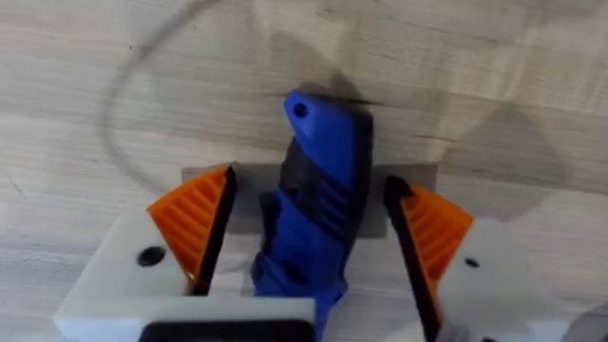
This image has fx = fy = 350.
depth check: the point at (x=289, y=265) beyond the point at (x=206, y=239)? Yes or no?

Yes.

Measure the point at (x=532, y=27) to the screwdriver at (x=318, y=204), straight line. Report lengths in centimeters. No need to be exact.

14 centimeters.

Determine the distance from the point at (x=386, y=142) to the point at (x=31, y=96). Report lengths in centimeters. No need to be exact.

19 centimeters.

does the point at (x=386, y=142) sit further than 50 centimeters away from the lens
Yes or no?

No.

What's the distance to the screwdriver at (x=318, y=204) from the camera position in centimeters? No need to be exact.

17 centimeters.

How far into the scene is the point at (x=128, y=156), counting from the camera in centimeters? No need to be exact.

20 centimeters.

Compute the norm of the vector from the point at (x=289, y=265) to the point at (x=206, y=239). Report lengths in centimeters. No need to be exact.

6 centimeters.

